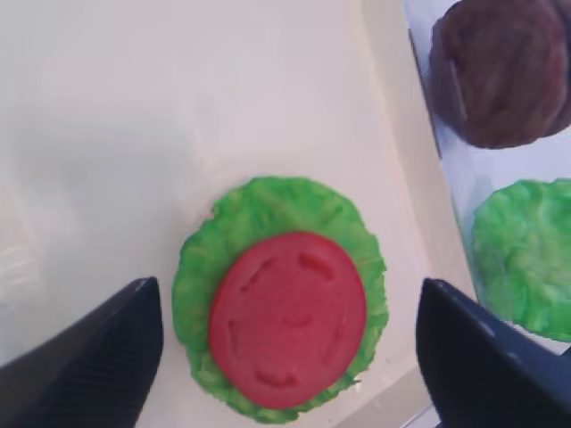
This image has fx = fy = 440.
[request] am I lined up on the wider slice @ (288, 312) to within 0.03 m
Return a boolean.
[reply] False
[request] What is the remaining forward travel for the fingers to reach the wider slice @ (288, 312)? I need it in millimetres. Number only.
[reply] 63
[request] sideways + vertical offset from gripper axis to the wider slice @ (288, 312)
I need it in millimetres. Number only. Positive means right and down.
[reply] 1, 52
